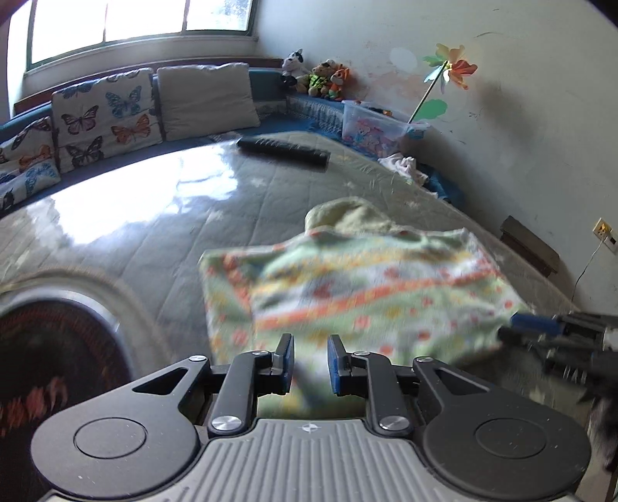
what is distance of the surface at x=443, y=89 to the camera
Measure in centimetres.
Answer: ~114.8 cm
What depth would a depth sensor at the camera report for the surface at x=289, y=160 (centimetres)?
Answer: ~45.6 cm
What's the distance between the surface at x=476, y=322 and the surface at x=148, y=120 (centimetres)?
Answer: ~167.1 cm
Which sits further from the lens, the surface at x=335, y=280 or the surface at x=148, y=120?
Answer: the surface at x=148, y=120
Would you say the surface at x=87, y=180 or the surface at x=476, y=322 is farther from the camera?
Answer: the surface at x=87, y=180
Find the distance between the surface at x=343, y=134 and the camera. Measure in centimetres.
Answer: ~149.8 cm
